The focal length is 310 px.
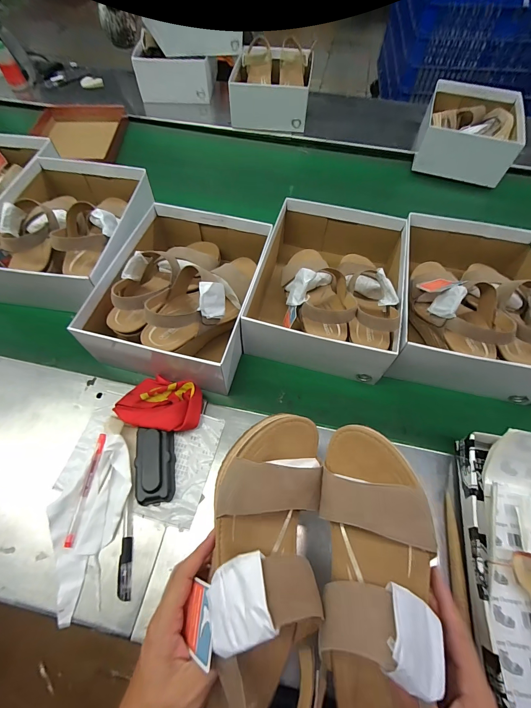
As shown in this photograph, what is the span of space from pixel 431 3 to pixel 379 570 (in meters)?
2.49

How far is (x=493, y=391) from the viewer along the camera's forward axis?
1.644 feet

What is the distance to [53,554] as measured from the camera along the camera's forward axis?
0.39m

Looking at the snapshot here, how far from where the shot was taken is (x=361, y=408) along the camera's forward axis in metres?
0.50

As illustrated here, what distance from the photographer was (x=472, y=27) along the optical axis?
1.63m

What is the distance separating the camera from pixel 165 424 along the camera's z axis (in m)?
0.45

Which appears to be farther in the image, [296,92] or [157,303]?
[296,92]

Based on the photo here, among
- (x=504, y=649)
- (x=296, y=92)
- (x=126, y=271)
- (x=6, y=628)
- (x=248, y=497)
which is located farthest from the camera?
(x=6, y=628)

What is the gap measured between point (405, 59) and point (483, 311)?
2.19 meters

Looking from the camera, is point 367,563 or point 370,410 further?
point 370,410

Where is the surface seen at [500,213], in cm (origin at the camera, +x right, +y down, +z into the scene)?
(61.4, -36.5, 81.4)

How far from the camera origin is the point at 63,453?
45.2cm

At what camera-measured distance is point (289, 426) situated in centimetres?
30.3

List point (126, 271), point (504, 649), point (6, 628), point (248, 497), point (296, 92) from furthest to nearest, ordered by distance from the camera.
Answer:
point (6, 628)
point (296, 92)
point (126, 271)
point (504, 649)
point (248, 497)

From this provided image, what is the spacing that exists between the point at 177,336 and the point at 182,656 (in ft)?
1.17

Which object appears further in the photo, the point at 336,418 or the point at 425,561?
the point at 336,418

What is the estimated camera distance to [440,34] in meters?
1.65

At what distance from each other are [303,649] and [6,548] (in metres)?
0.38

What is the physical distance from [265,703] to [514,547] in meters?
0.35

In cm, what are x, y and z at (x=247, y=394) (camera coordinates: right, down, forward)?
(-3.1, 6.8, 52.2)

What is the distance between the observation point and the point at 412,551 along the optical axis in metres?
0.27

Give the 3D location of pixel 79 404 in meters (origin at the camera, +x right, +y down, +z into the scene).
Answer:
(-0.293, 0.080, 0.492)

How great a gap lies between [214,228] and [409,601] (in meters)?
0.61
